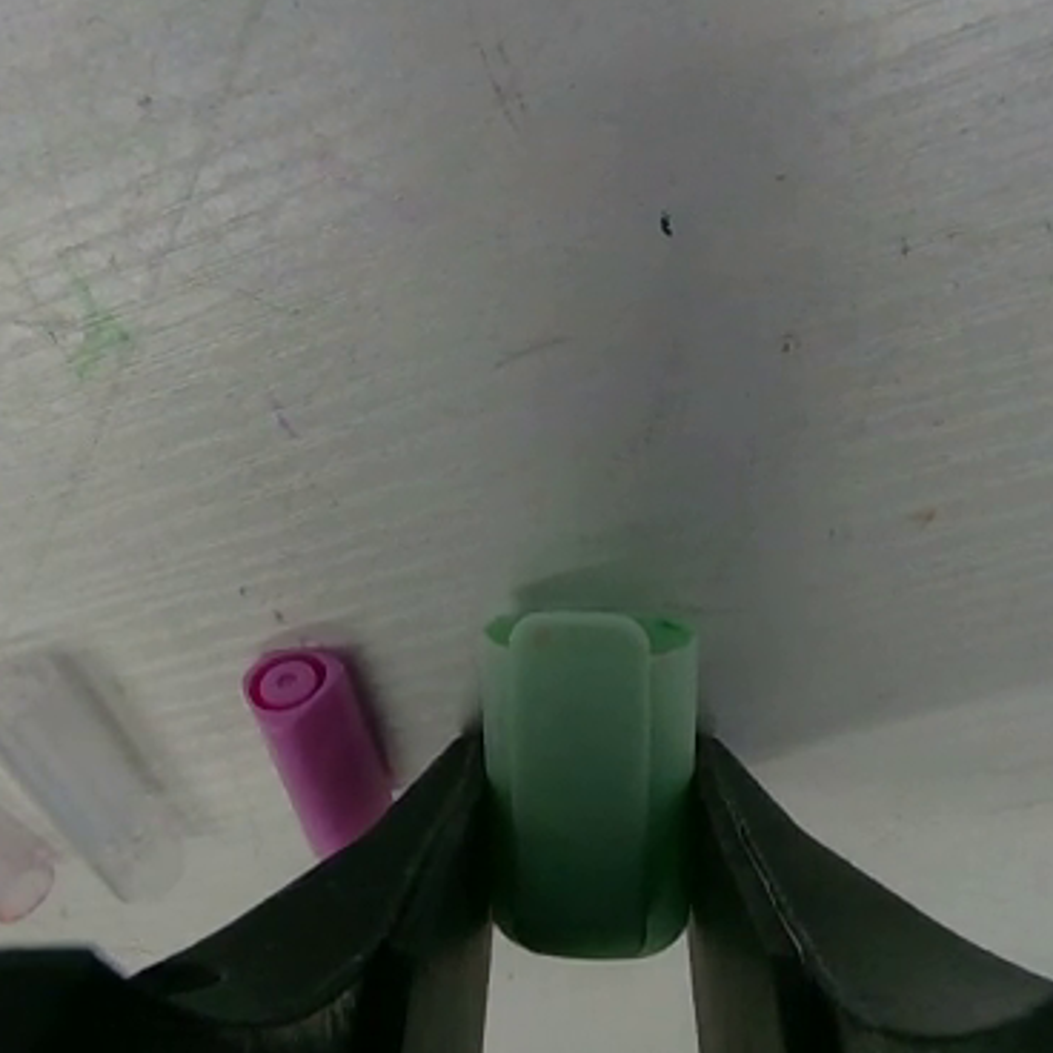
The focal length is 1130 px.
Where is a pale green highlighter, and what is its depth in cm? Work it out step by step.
Position in the image: (590, 691)
Edges: (490, 785), (688, 785)
Apparent size = 688 - 490 = 198 px
True size ≈ 2.2 cm
Distance from the camera = focal length · true size / apparent size = 1130 · 2.2 / 198 = 12.6 cm
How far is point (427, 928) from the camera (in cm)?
9.0
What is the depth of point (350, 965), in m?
0.077
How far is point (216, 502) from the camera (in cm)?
12.2
